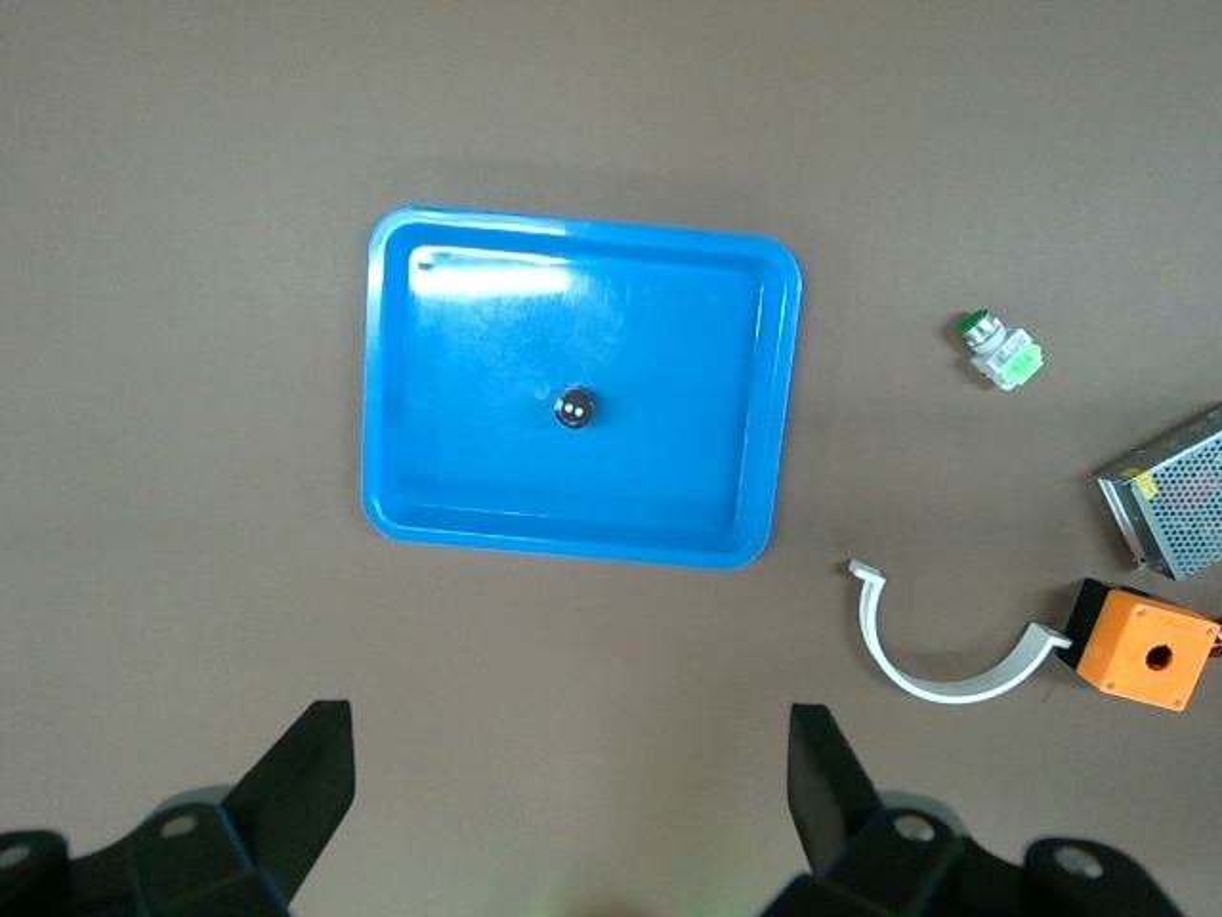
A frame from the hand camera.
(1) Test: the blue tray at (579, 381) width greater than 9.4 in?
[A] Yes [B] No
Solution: A
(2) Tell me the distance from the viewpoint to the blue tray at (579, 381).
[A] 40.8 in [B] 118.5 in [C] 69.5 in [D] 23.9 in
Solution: D
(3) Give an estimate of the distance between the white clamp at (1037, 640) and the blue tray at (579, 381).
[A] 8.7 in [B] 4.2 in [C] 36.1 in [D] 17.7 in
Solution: D
